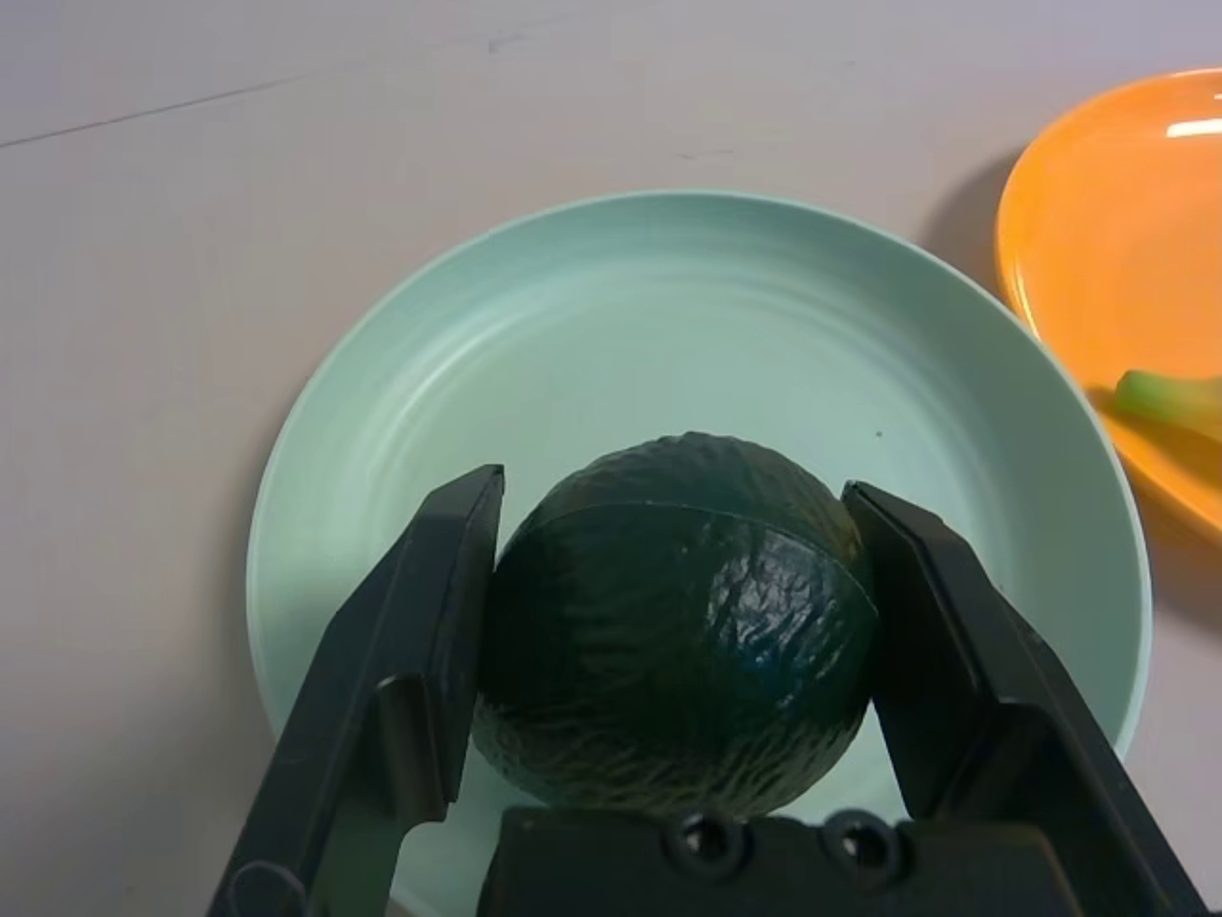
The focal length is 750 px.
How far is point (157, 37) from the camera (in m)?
0.314
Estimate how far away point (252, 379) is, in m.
0.218
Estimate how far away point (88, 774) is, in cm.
16.4
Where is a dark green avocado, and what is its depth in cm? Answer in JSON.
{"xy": [674, 621], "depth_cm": 8.8}
